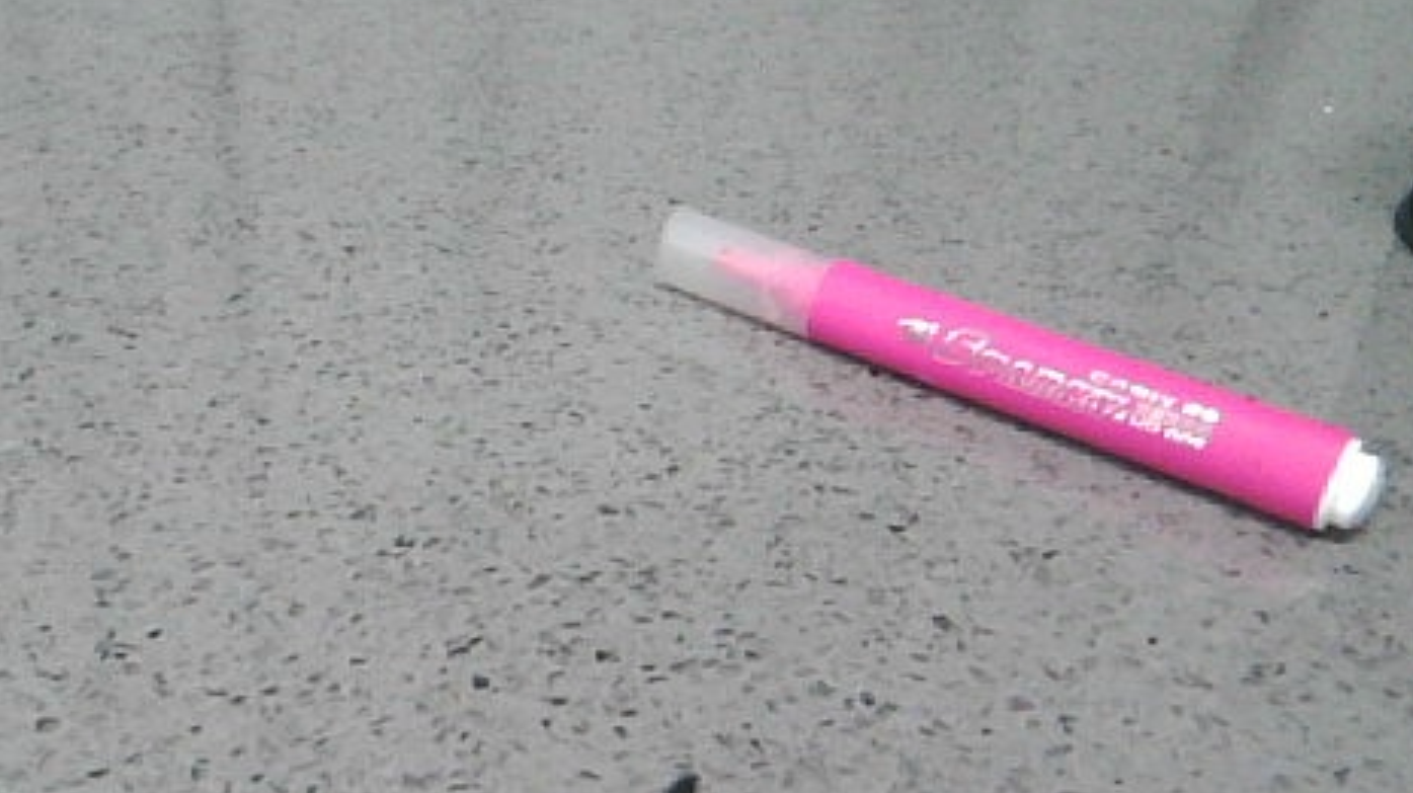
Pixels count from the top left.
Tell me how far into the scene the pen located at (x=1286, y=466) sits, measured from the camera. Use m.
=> 0.234 m.
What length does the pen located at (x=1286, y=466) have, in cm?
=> 13.4 cm.
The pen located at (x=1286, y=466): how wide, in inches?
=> 0.6 in.
